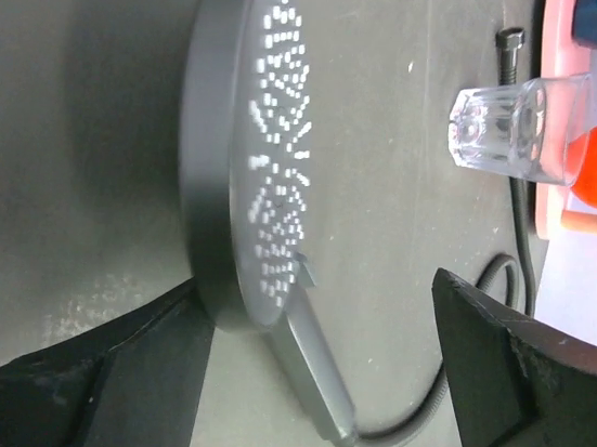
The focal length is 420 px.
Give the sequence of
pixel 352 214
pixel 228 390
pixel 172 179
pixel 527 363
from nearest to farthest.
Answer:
pixel 527 363 < pixel 172 179 < pixel 228 390 < pixel 352 214

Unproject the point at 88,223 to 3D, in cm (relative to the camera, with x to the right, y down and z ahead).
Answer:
(-7.1, 0.0, 14.8)

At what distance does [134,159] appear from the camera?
0.156 meters

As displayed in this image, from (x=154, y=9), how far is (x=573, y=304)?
82.7cm

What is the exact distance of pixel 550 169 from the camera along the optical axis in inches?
12.04

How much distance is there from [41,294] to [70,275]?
0.010 meters

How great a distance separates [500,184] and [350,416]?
1.076 feet

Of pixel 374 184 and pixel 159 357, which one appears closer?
pixel 159 357

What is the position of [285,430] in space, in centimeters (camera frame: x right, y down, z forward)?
(-0.8, 12.4, 25.2)

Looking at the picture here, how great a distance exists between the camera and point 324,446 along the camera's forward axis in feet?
0.947

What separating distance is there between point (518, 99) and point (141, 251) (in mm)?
283

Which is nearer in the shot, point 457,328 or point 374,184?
point 457,328

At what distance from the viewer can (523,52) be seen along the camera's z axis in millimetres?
440

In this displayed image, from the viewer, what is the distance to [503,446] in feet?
0.287

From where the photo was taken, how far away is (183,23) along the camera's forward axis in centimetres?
15.9

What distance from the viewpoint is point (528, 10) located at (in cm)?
43.1

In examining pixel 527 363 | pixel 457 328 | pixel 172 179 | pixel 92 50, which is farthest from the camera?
pixel 172 179

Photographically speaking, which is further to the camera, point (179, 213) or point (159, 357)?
point (179, 213)

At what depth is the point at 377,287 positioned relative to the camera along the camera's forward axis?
301 mm

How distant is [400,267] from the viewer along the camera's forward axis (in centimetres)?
32.2

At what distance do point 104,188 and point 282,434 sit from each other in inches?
7.08

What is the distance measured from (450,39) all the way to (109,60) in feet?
0.857

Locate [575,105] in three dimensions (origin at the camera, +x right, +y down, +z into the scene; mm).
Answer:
(194, -83, 284)
